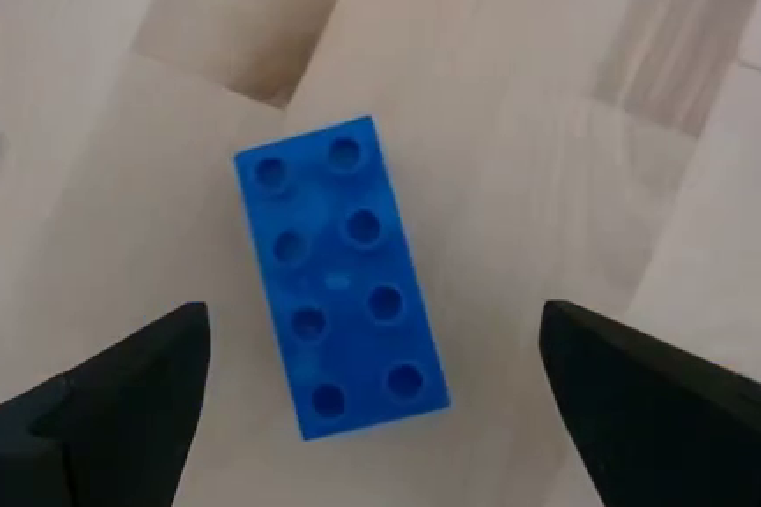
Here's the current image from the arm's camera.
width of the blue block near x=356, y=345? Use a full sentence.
The physical width of the blue block near x=356, y=345 comes out to 3.2 cm.
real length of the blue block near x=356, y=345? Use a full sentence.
The true length of the blue block near x=356, y=345, not its pixel size, is 6.5 cm.
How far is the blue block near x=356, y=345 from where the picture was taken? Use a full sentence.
The distance between the camera and the blue block near x=356, y=345 comes out to 12.2 cm.
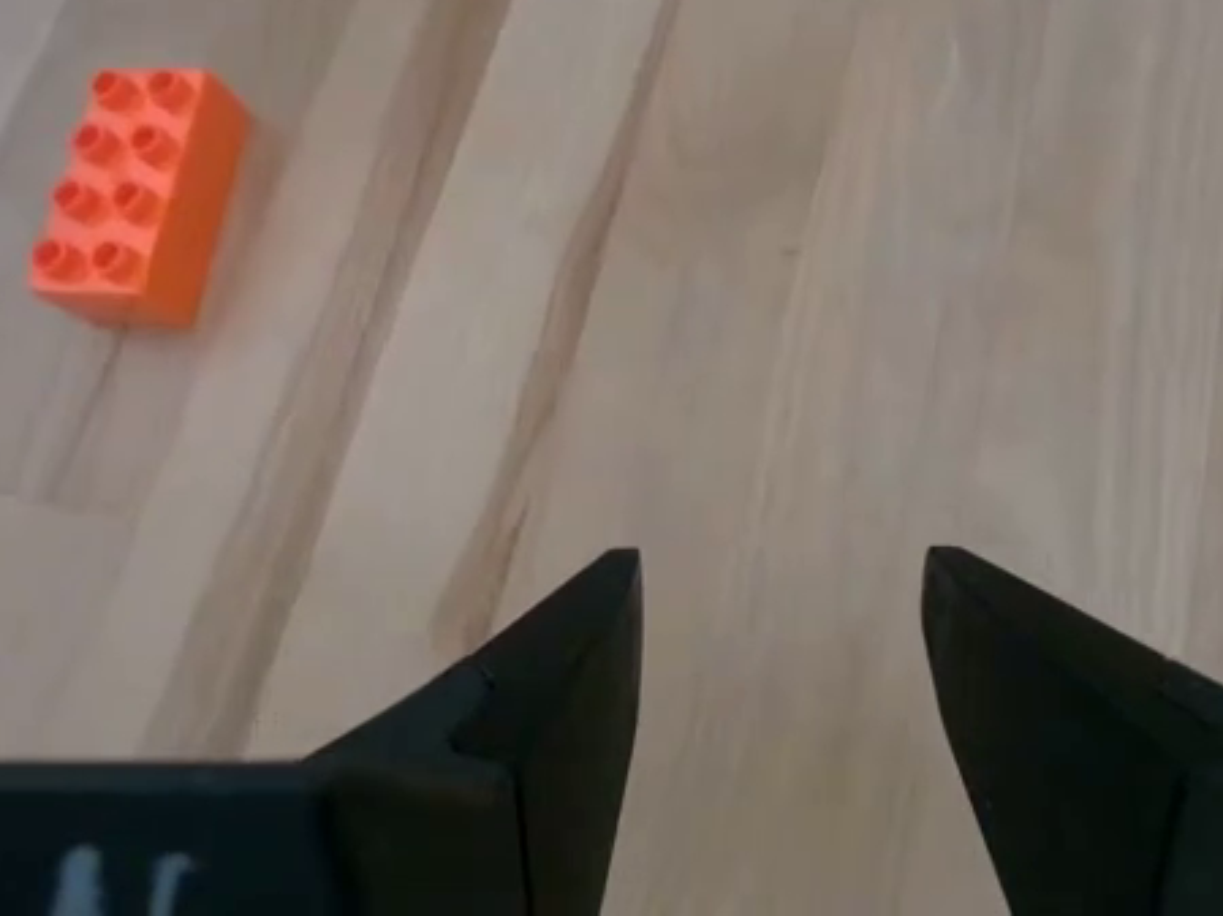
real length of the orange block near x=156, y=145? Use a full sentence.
The true length of the orange block near x=156, y=145, not its pixel size, is 6.6 cm.
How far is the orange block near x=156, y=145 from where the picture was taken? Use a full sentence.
The distance between the camera and the orange block near x=156, y=145 comes out to 20.9 cm.
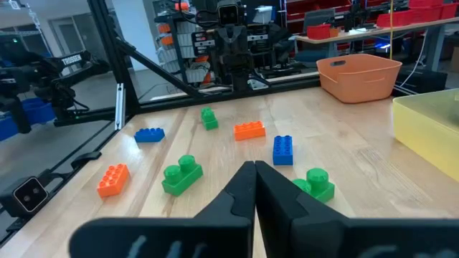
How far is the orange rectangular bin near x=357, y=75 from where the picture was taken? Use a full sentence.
The distance between the camera and the orange rectangular bin near x=357, y=75 comes out to 51.3 cm.
